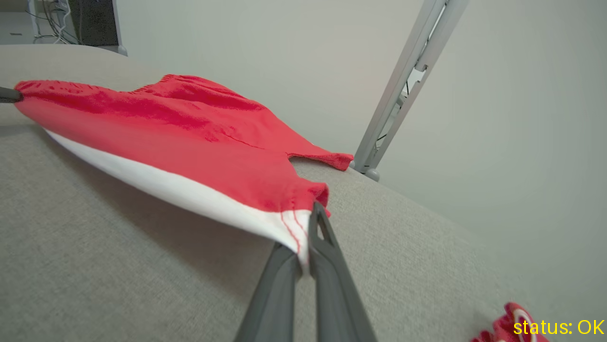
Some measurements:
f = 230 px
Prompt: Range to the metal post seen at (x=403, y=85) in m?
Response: 0.525

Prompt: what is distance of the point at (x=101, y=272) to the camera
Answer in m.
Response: 0.144

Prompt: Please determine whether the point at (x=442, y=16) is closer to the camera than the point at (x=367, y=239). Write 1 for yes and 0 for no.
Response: 0

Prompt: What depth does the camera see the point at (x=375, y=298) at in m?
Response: 0.184

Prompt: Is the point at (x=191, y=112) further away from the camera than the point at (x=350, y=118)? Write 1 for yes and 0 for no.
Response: 0

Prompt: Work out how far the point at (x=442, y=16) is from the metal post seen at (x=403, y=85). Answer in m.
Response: 0.137

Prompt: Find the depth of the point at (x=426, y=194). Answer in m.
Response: 0.610

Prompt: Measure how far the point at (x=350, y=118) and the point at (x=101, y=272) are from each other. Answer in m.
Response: 0.582

